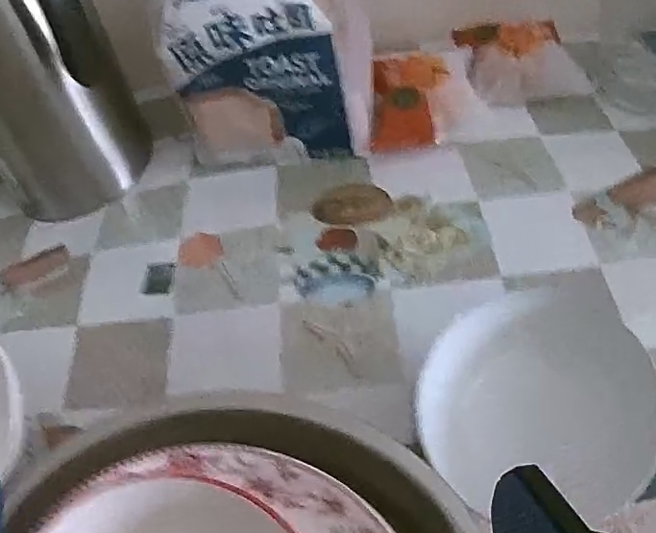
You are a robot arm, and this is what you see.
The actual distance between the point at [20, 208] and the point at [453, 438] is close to 38 cm.
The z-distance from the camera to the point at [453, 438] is 25 cm.
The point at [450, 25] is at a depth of 50 cm.
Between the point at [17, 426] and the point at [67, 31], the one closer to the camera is the point at [17, 426].
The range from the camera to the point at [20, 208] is 44 cm.
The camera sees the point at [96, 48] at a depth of 31 cm.
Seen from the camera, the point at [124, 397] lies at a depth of 32 cm.
